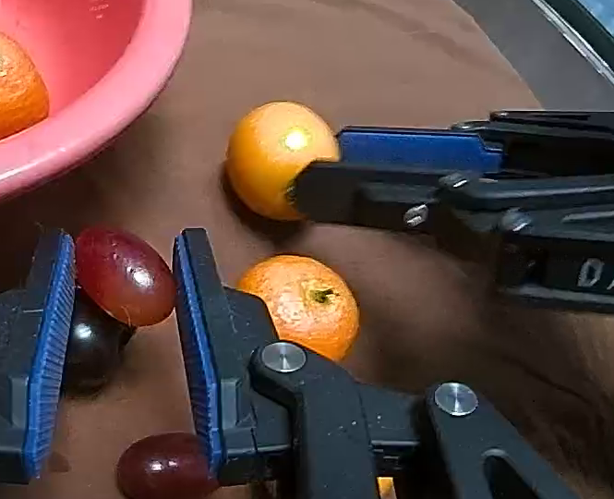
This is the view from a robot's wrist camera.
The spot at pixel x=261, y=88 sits 24 cm from the camera.
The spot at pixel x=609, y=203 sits 13 cm from the camera.
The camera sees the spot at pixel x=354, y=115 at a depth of 26 cm.
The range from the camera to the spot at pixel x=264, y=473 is 8 cm.
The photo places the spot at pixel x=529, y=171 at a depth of 20 cm.
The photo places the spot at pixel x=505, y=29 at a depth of 165 cm.
